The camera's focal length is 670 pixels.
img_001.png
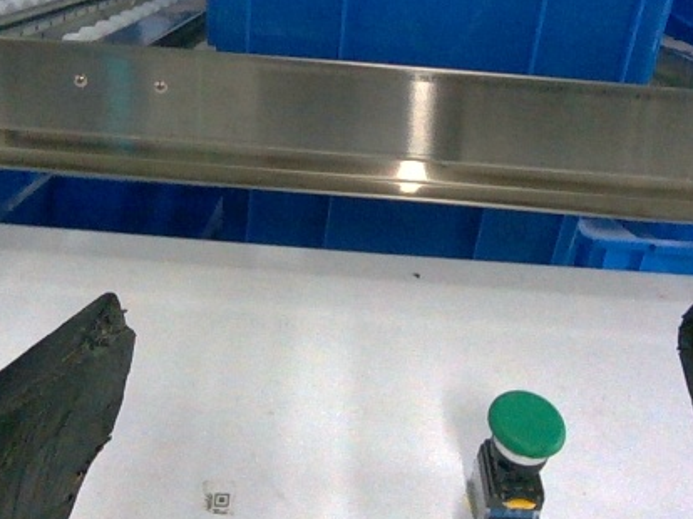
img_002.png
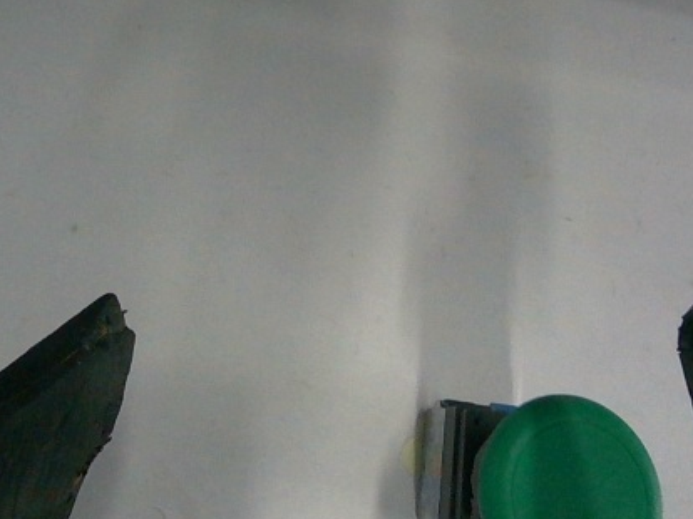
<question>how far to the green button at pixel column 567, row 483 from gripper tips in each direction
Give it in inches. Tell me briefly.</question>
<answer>Roughly 1.4 inches right, 1.9 inches down and 0.3 inches forward.</answer>
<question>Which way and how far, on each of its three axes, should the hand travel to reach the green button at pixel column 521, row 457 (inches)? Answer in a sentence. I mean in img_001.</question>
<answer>Travel 2.9 inches right, 8.2 inches down and 5.1 inches forward.</answer>
